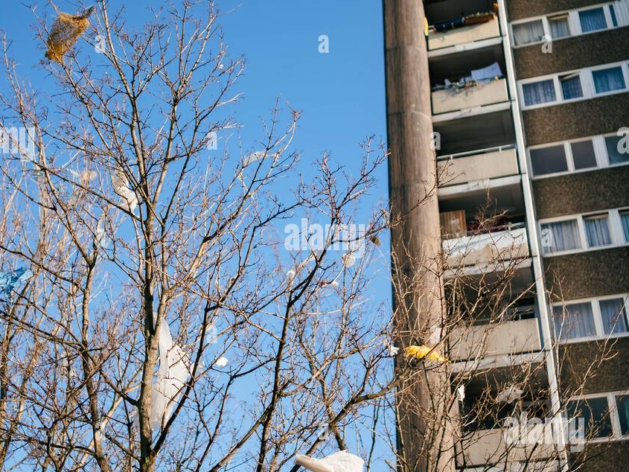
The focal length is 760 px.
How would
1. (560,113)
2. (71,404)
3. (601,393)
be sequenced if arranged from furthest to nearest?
(560,113) → (601,393) → (71,404)

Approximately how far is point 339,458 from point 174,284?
91.4 inches

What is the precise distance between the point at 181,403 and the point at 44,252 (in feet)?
15.3

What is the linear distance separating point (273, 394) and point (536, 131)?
55.3 feet

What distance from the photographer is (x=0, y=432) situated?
798cm

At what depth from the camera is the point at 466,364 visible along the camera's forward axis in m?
8.81

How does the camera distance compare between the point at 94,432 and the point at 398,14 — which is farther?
the point at 398,14

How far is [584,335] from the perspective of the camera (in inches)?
704

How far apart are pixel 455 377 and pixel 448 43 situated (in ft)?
54.0

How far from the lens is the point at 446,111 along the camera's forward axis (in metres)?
22.7

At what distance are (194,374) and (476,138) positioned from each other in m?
18.0

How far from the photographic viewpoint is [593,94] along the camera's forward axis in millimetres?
21654

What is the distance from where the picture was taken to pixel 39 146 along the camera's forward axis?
7551 mm

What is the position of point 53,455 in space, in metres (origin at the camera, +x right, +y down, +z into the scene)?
(-2.31, 1.94, 6.61)

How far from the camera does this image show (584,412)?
16.5 m

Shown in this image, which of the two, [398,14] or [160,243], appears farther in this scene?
[398,14]

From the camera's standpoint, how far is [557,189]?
2027 cm

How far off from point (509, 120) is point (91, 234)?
16.8 meters

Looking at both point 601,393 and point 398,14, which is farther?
point 398,14

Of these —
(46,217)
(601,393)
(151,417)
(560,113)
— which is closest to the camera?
(151,417)

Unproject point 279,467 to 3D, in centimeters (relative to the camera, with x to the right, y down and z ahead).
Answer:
(-31, 207, 666)

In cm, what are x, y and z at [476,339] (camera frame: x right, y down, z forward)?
(325, 207, 1502)

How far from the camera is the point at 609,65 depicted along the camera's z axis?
2199 centimetres
